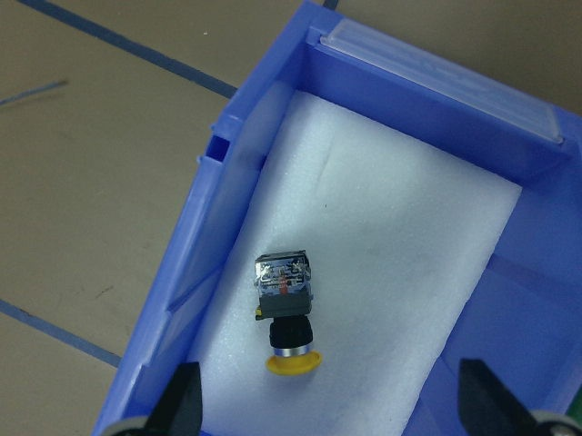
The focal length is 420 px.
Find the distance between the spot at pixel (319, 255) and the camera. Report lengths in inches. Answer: roughly 11.9 inches
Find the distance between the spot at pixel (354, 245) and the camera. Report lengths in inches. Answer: roughly 11.8 inches
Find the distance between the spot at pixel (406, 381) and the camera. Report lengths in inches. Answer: roughly 12.1 inches
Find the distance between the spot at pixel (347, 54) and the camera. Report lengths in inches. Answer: roughly 10.0 inches
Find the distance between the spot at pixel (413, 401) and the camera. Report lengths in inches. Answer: roughly 12.1 inches
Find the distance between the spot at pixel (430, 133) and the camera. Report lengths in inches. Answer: roughly 11.2 inches
